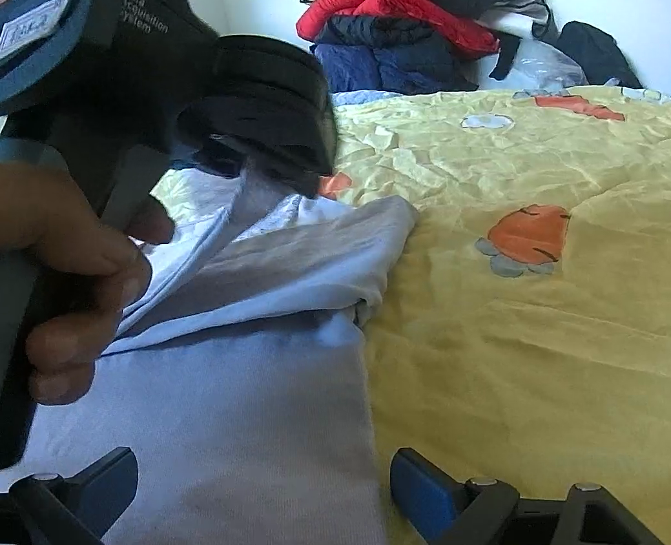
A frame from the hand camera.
- Which is more close to camera, the surface at (595, 131) or the yellow carrot-print bedspread at pixel (567, 330)? Use a full sentence.
- Measured from the camera, the closer of the surface at (595, 131) and the yellow carrot-print bedspread at pixel (567, 330) is the yellow carrot-print bedspread at pixel (567, 330).
- Say which is nearer to the lens: the pale lilac garment at pixel (264, 401) or the surface at (155, 365). Use a full sentence.
- Between the pale lilac garment at pixel (264, 401) and the surface at (155, 365), the one more in the foreground is the pale lilac garment at pixel (264, 401).
- Tell me: the surface at (372, 88) or the surface at (35, 132), which is nearer the camera? Use a full sentence.
- In the comparison between the surface at (372, 88) and the surface at (35, 132), the closer to the camera is the surface at (35, 132).
- The surface at (128, 30) — depth? Use a full sentence.
- The camera's distance to the surface at (128, 30) comes out to 4.1 inches.
- What's the depth to the surface at (111, 3)? Use a full sentence.
- Looking through the camera, the surface at (111, 3) is about 3.7 inches away.
- How far is the surface at (378, 483) from me, looking through this camera? Use a full sentence.
- The depth of the surface at (378, 483) is 5.7 inches.
